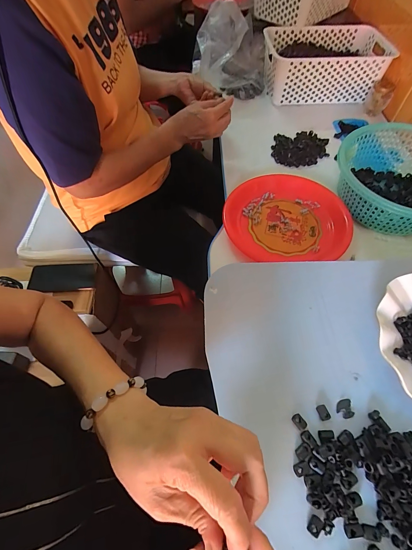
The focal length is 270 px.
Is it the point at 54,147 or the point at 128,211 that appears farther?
the point at 128,211

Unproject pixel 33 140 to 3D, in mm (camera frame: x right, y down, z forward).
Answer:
(-284, -221, 435)

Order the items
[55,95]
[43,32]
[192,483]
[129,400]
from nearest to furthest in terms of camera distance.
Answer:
[192,483], [129,400], [43,32], [55,95]

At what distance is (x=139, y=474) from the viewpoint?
0.189 meters

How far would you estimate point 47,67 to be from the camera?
391mm

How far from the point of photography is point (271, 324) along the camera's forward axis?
1.138 feet

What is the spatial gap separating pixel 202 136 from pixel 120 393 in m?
0.489

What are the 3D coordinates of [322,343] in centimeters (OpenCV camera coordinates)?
(14.6, 8.5, 33.0)

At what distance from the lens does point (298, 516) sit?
0.252 m

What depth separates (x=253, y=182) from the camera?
1.758 ft

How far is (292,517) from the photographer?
251 millimetres

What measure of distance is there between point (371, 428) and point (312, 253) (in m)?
0.277

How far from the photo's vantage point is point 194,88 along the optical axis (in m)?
0.587

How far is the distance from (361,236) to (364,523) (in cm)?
42.0

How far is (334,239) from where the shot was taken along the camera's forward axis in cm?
46.8

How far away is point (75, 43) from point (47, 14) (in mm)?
48

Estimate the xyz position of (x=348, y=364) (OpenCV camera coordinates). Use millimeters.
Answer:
(170, 107, 317)

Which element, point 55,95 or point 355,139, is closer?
point 55,95

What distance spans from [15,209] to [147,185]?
1.475 meters

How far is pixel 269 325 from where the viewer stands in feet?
1.138

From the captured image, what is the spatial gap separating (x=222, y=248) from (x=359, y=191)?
0.840 ft

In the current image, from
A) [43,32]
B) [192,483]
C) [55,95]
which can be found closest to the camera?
[192,483]

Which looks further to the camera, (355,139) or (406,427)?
(355,139)
